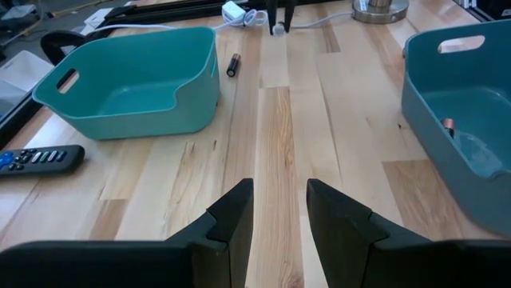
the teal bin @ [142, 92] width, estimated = 20.6 cm
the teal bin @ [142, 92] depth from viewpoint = 40.2 cm
